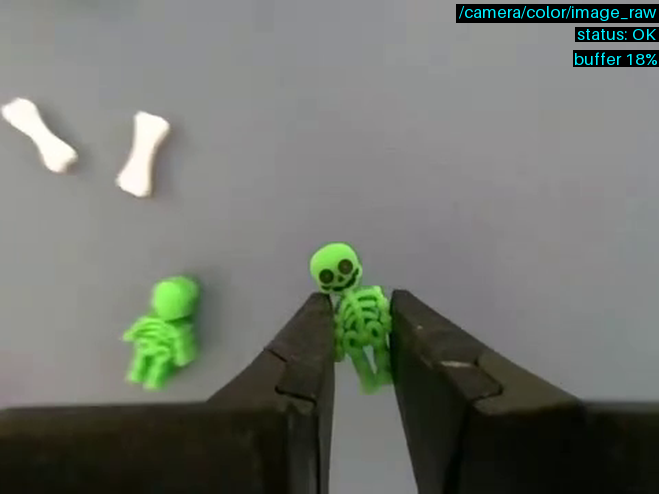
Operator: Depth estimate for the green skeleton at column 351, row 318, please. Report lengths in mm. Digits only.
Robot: 98
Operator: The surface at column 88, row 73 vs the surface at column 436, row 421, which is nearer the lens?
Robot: surface at column 436, row 421
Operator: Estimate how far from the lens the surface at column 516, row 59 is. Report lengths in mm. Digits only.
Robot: 127
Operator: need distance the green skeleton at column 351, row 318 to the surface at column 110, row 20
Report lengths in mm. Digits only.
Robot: 121
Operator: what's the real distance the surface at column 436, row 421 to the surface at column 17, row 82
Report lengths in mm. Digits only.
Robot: 160
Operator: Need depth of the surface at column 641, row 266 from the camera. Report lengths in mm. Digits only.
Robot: 128
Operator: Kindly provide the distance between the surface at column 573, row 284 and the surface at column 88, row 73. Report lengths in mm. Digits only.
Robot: 161
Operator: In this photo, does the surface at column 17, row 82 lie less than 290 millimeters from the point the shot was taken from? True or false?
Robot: true
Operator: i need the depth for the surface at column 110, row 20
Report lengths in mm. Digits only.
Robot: 137
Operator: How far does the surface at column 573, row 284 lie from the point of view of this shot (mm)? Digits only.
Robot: 129
